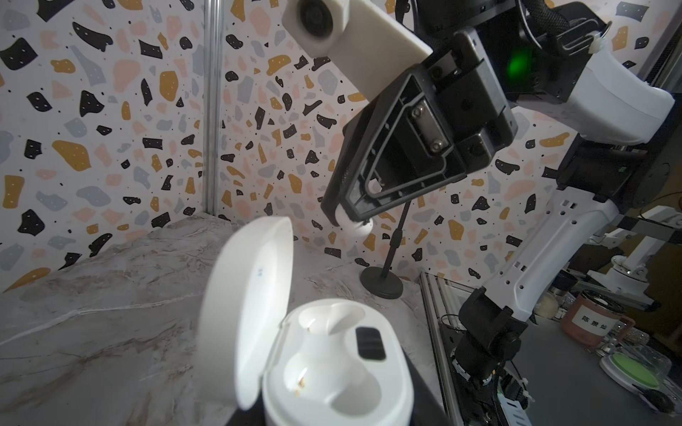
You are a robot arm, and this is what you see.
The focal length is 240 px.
**Of point (244, 155) and point (587, 163), which sits deeper in the scene?**
Point (244, 155)

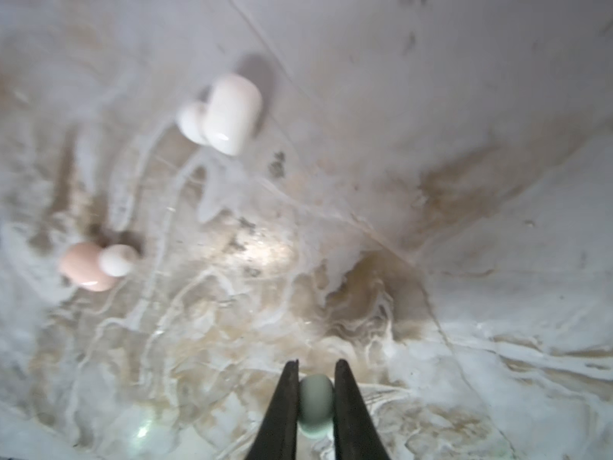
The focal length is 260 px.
**Of point (461, 428) and point (69, 399), which sits deeper in the scene?**
Point (69, 399)

